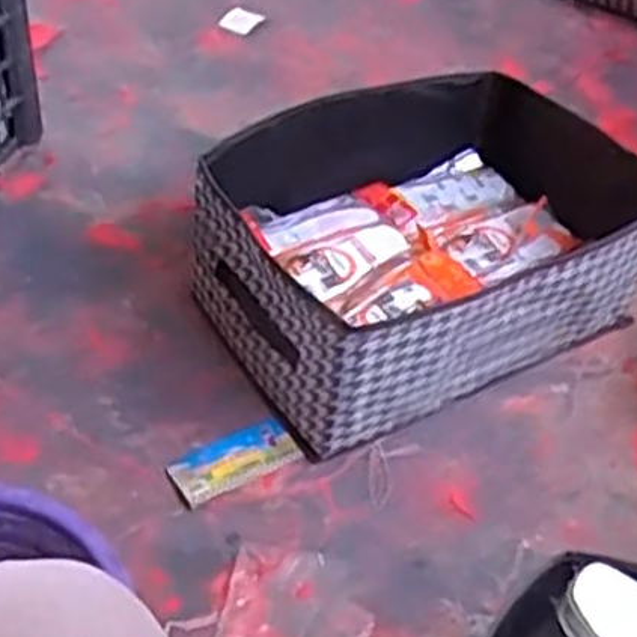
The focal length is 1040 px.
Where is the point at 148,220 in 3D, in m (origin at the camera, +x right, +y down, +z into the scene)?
(-0.212, -0.122, 1.296)

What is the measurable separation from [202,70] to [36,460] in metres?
0.652

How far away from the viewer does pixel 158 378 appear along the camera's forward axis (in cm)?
109.4

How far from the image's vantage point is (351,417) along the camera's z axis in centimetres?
97.8

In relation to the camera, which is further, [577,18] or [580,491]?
[577,18]

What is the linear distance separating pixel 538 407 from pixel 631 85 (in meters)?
0.730

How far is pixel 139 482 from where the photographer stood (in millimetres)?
1009

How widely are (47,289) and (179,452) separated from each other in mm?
282

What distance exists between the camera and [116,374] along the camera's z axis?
1.101 metres

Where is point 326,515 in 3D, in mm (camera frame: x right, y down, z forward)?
(7, 183, 981)

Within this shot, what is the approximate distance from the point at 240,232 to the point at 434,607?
39.0 centimetres

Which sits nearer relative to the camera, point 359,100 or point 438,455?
point 438,455

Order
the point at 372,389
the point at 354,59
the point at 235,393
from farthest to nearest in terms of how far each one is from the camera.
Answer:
the point at 354,59, the point at 235,393, the point at 372,389

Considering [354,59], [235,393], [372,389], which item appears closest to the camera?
[372,389]

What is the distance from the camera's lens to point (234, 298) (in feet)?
3.526

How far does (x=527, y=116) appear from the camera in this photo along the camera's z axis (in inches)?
49.61

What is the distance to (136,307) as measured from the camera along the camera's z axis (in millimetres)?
1159

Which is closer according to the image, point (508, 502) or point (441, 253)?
point (508, 502)

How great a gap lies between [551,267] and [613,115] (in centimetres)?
62.5

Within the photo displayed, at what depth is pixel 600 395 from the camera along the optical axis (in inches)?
43.72

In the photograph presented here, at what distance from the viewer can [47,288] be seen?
1187mm

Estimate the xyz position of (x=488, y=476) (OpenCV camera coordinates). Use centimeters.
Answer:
(16.7, 15.4, 102.6)

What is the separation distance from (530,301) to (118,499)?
43.5 cm
